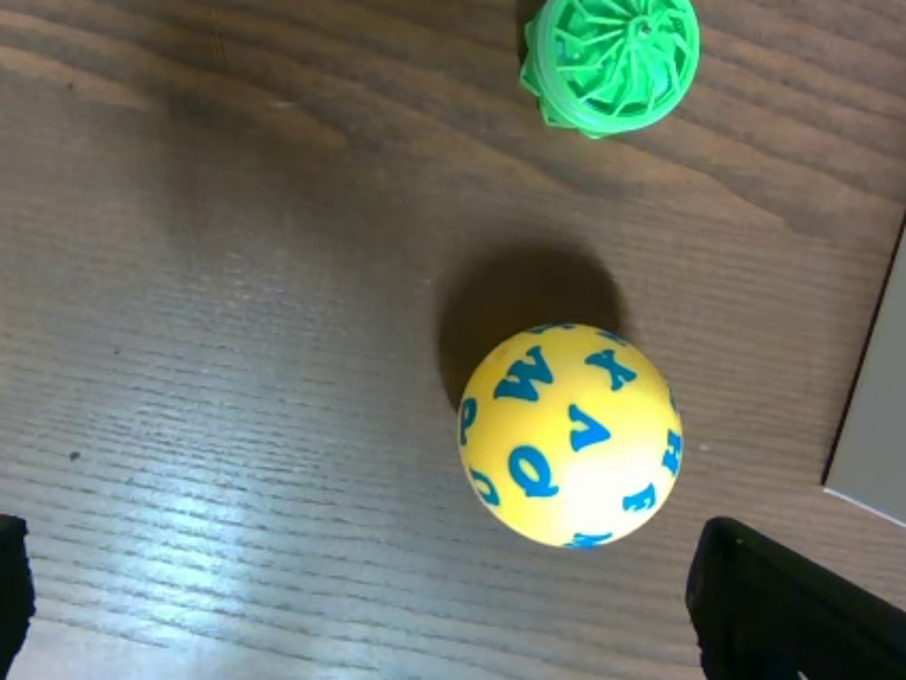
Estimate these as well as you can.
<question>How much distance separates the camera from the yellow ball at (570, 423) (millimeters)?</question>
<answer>~182 mm</answer>
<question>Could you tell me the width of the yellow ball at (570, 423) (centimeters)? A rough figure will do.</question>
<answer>~6 cm</answer>
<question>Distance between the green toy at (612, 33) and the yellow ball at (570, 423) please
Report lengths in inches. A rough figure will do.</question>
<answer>~5 in</answer>
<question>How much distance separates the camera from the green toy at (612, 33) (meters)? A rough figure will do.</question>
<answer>~0.21 m</answer>
